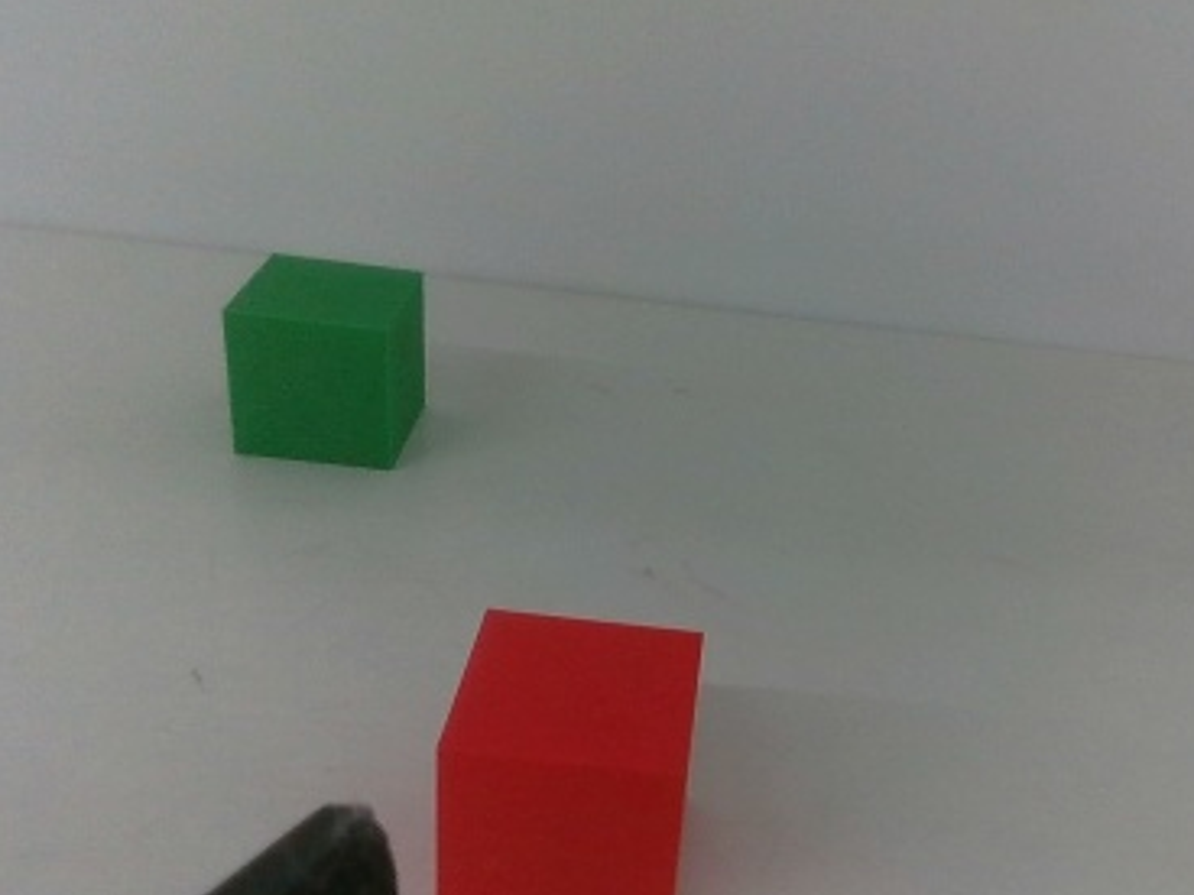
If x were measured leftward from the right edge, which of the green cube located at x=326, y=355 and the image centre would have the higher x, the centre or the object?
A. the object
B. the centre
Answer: A
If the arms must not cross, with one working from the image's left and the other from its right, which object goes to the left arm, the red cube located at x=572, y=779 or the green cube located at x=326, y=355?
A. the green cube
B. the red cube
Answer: A
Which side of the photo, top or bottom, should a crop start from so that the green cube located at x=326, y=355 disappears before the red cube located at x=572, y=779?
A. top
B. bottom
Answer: A
